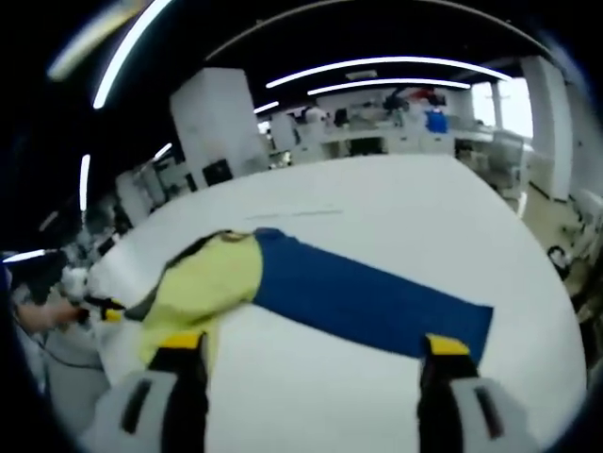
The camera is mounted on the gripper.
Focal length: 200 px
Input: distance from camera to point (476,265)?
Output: 21.9 centimeters
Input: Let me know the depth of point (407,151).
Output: 185.3 centimeters
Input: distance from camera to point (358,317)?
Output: 21.4 centimeters
